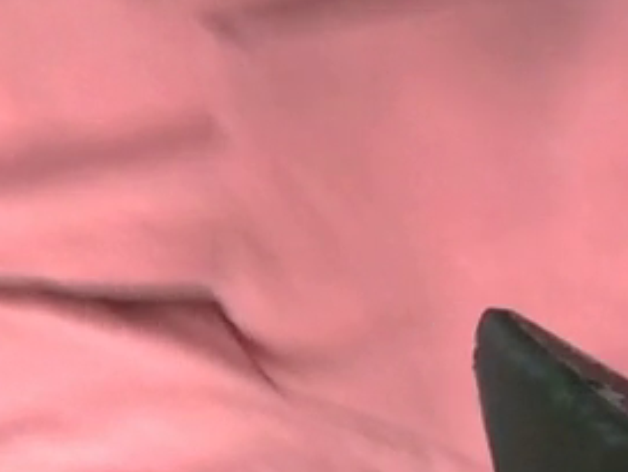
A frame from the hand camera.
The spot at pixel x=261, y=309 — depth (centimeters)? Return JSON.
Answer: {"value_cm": 25}
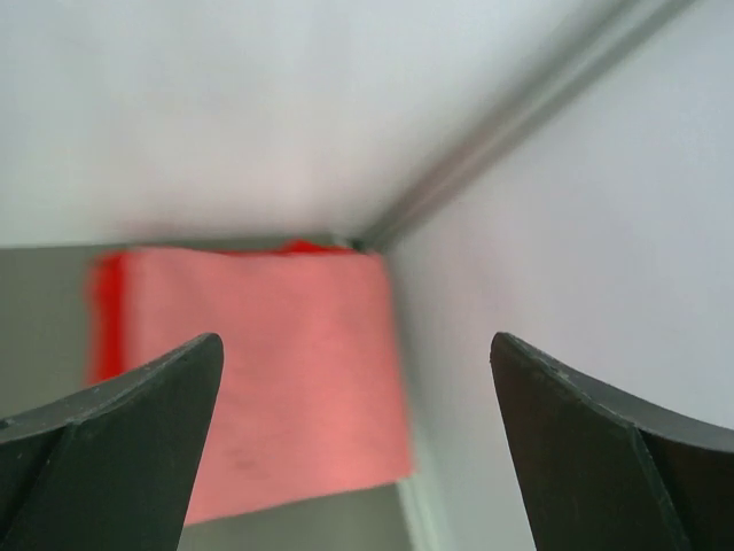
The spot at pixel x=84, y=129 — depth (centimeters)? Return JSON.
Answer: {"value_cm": 27}
